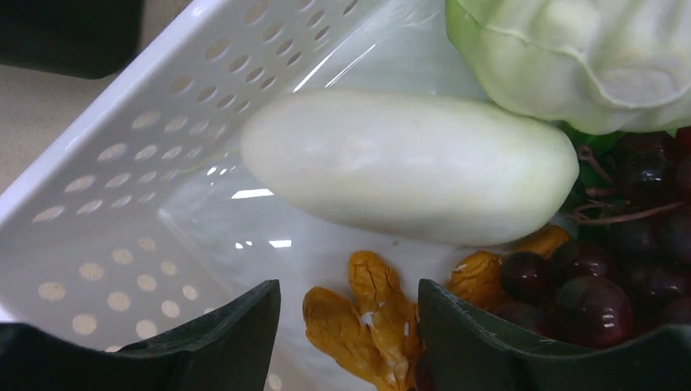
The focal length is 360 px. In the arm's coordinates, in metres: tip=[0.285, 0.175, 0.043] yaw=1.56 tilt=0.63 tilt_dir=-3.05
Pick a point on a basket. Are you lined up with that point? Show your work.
Basket: pixel (108, 277)
Going straight down, the gripper lands at: (348, 276)
Error right in the image ≈ -0.084 m
Error up in the image ≈ 0.010 m
Image right, in the arm's axes = (cos(yaw), sin(yaw)) = (cos(1.56), sin(1.56)) = (0.011, 1.000)
Image up, in the arm's axes = (-sin(yaw), cos(yaw)) = (-1.000, 0.011)
Move = error right * image right + error up * image up = -0.084 * (0.011, 1.000) + 0.010 * (-1.000, 0.011) = (-0.011, -0.084) m
New position = tip + move = (0.285, 0.175) + (-0.011, -0.084) = (0.274, 0.091) m
Length of the move = sqrt((-0.011)^2 + (-0.084)^2) = 0.085 m
Lined up (within 0.02 m)? 0.085 >= 0.02, so no
